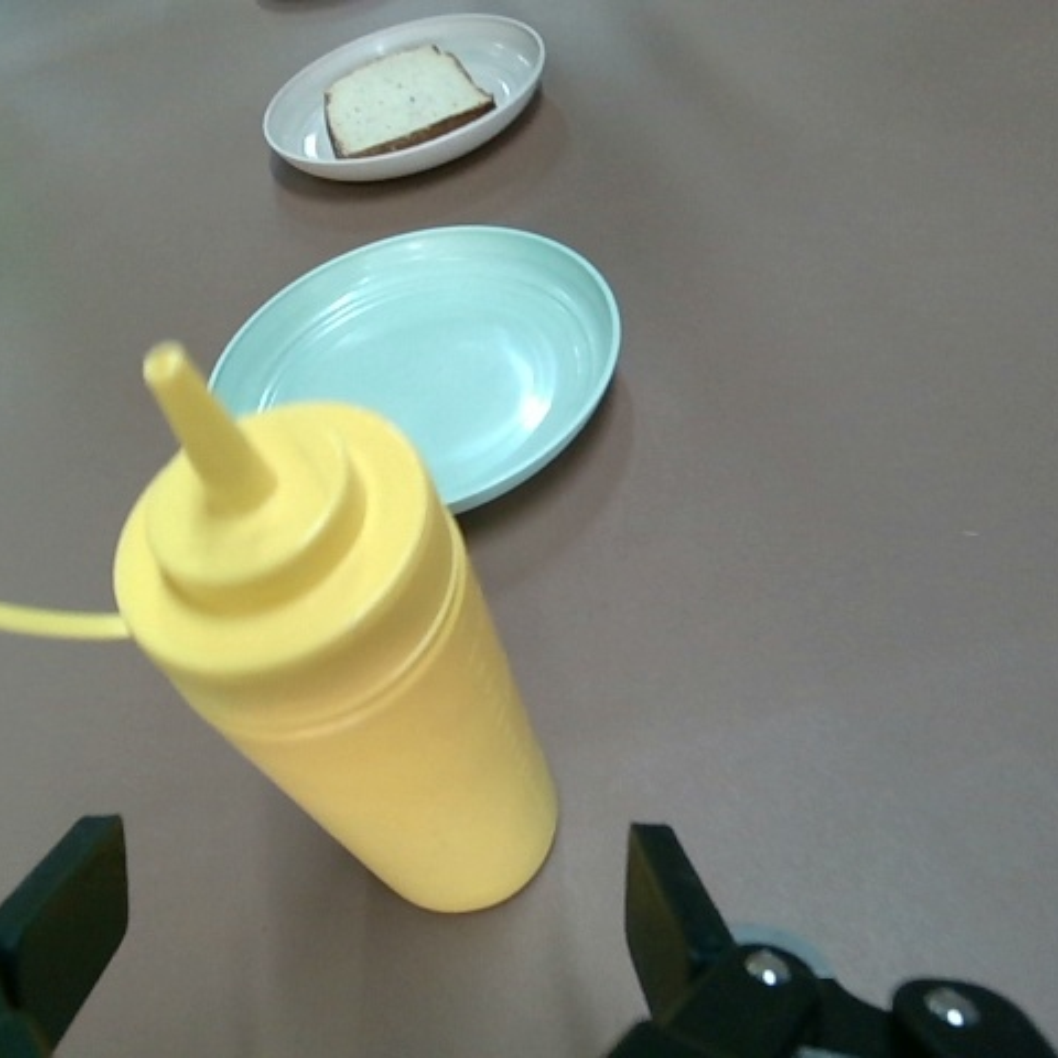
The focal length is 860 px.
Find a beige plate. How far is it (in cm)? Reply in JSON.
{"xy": [510, 49], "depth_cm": 59.2}
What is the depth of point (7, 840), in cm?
31.9
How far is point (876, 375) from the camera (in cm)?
35.4
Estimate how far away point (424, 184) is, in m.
0.538
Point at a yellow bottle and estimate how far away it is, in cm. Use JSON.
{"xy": [338, 664], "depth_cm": 14.3}
